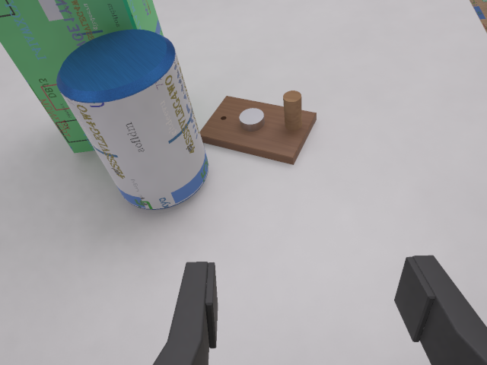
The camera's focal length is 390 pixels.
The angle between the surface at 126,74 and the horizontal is 0 deg.
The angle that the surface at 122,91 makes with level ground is 46 deg.
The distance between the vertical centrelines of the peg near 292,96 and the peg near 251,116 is 0.035m.
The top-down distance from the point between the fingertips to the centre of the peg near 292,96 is 0.189m.
